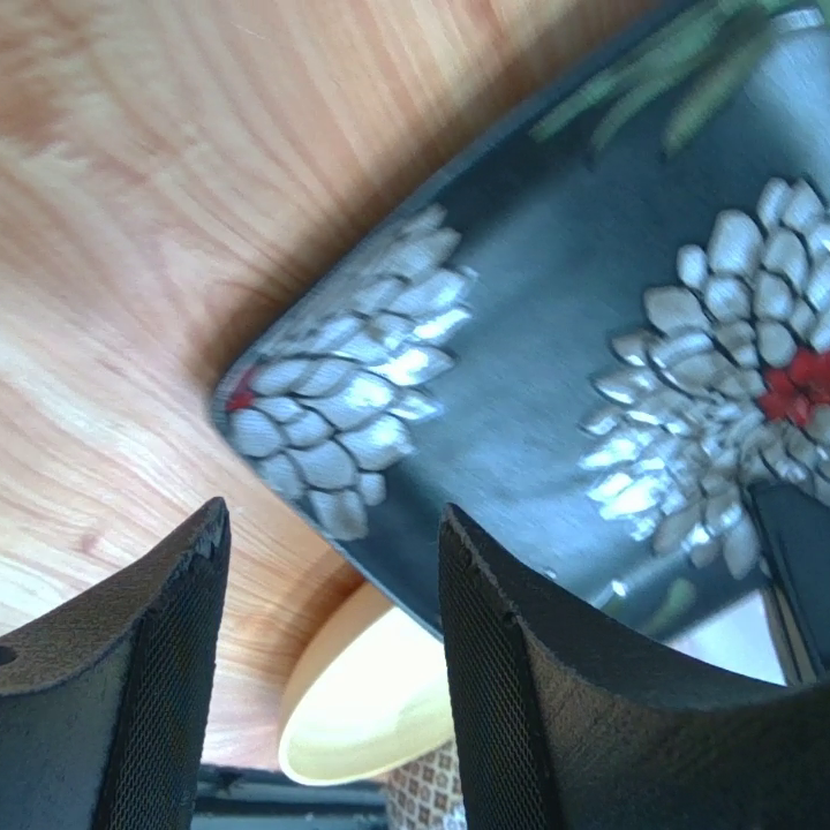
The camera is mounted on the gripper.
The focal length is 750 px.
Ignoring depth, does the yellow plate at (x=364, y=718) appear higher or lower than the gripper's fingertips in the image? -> In the image, the yellow plate at (x=364, y=718) appears lower than the gripper's fingertips.
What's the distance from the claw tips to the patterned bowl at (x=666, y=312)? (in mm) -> 130 mm in a straight line.
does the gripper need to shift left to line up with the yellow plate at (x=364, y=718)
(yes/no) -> no
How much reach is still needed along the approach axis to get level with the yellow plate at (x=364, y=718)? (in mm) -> Approx. 51 mm.
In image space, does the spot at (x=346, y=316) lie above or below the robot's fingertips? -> The spot at (x=346, y=316) appears above the robot's fingertips in the image.
